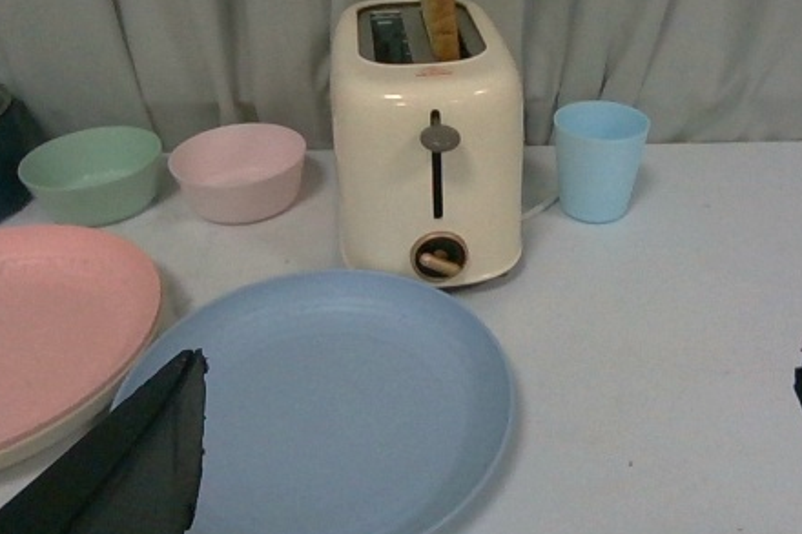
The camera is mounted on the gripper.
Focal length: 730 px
Horizontally, the blue plate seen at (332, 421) is offset from the gripper to the left.
In the camera picture, the jaws need to travel toward the blue plate by going down.
